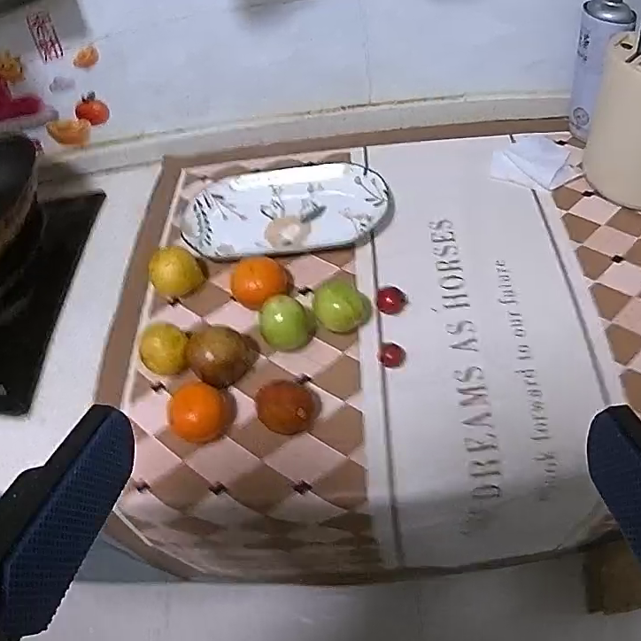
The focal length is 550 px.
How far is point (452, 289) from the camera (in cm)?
62.9
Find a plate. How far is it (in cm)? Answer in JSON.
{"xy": [331, 204], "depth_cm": 73.7}
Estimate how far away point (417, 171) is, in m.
0.780
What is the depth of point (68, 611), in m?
1.030
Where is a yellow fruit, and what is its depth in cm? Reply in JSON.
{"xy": [174, 268], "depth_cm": 64.1}
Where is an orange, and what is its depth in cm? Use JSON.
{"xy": [198, 412], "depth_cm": 50.6}
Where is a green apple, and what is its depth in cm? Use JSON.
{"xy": [287, 328], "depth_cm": 56.5}
